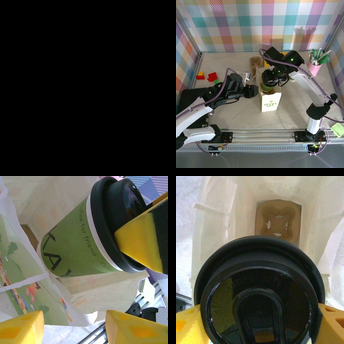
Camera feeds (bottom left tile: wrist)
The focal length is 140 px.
Prompt: Which one's nearer to the gripper jaws — the coffee cup near (71, 249) or the lid near (123, 198)? Tell me briefly.
Response: The coffee cup.

